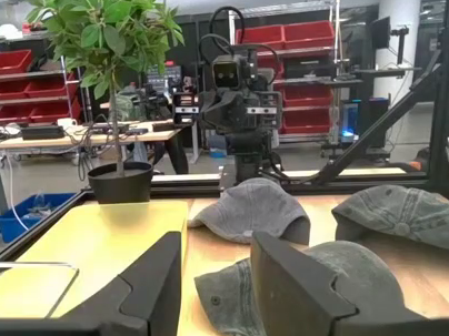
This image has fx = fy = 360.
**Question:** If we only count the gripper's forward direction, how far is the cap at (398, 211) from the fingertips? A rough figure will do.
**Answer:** 0.33 meters

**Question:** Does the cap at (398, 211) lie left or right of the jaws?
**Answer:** right

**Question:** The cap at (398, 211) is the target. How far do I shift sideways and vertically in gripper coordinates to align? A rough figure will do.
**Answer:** right: 0.27 meters, down: 0.13 meters

